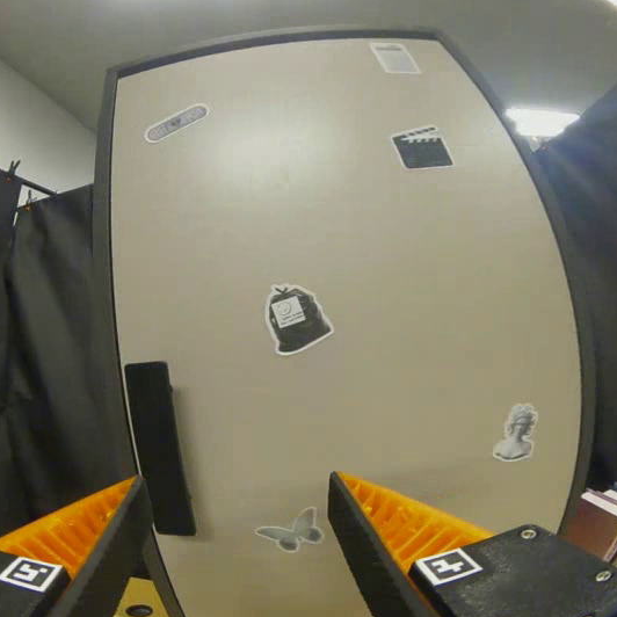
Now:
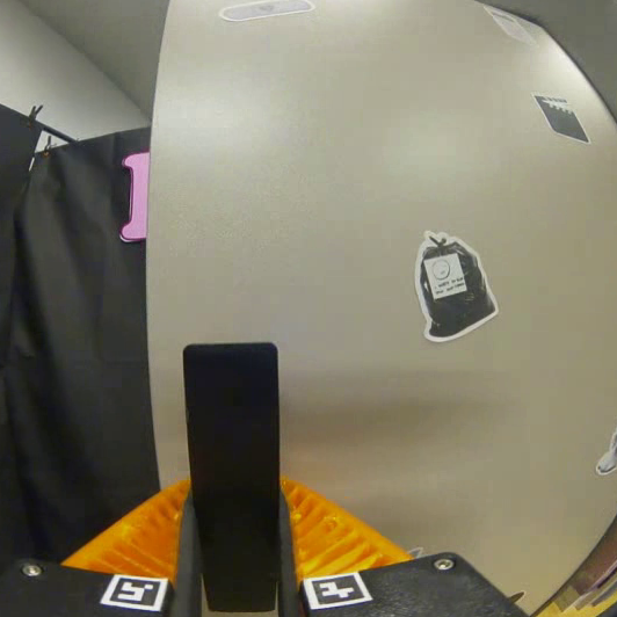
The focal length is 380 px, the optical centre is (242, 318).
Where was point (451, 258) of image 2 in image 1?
[292, 299]
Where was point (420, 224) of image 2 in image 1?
[273, 276]
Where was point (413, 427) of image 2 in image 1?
[276, 423]
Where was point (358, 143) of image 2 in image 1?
[227, 226]
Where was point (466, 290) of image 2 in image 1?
[305, 319]
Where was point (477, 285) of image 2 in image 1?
[314, 315]
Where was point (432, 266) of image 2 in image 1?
[277, 307]
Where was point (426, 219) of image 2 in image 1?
[280, 270]
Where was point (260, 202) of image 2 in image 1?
[161, 278]
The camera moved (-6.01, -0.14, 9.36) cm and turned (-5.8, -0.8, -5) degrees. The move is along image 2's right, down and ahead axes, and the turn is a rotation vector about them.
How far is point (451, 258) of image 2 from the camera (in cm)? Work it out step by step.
Match in image 1: (292, 299)
Lens distortion: too large to triangulate
Depth ≈ 16.4 cm
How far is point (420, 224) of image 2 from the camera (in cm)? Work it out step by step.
Match in image 1: (273, 276)
Lens distortion: too large to triangulate
Depth ≈ 16.6 cm
